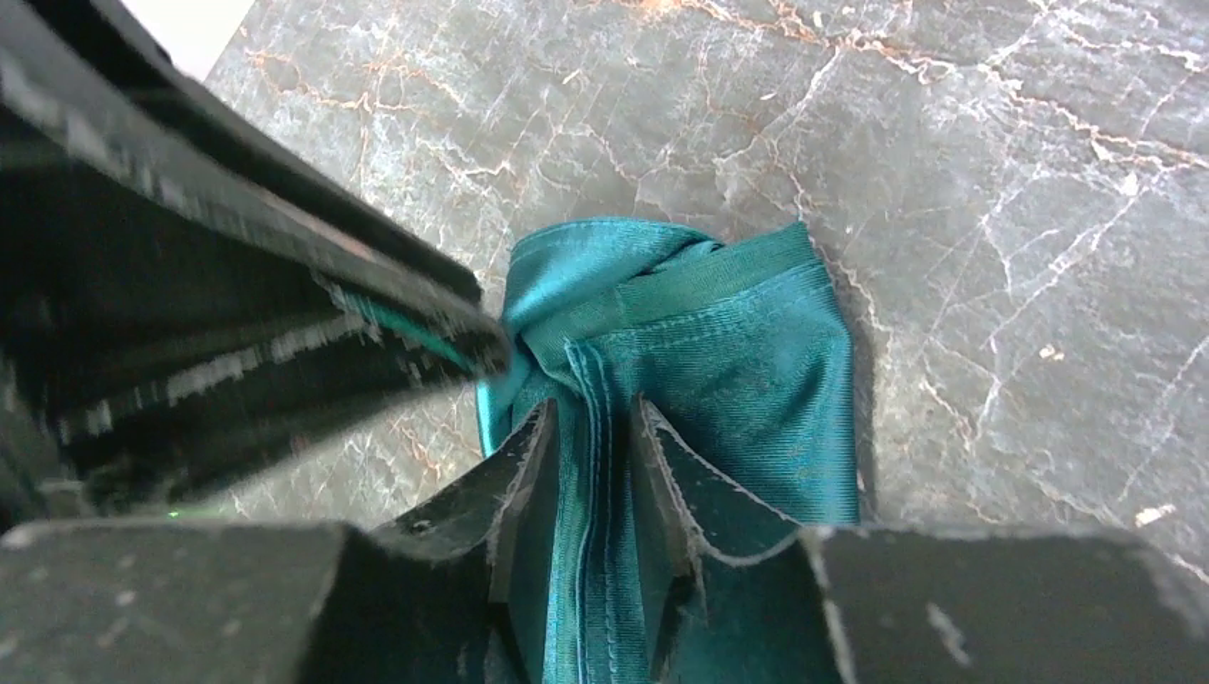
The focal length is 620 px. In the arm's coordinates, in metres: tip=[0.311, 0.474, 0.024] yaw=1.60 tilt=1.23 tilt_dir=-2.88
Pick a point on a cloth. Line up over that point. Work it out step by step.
Cloth: at (682, 319)
Where the gripper would land: (594, 413)
Gap right in the image: about 0.026 m
Gap up in the image: about 0.018 m
Image right, in the arm's axes = (cos(yaw), sin(yaw)) = (cos(1.60), sin(1.60)) = (-0.029, 1.000)
Image up, in the arm's axes = (-sin(yaw), cos(yaw)) = (-1.000, -0.029)
Move = gap right * image right + gap up * image up = 0.026 * (-0.029, 1.000) + 0.018 * (-1.000, -0.029) = (-0.019, 0.025) m
New position = tip + move = (0.311, 0.474) + (-0.019, 0.025) = (0.292, 0.499) m
Length of the move = sqrt((-0.019)^2 + 0.025^2) = 0.031 m
Already lined up (within 0.02 m)? 0.031 >= 0.02, so no
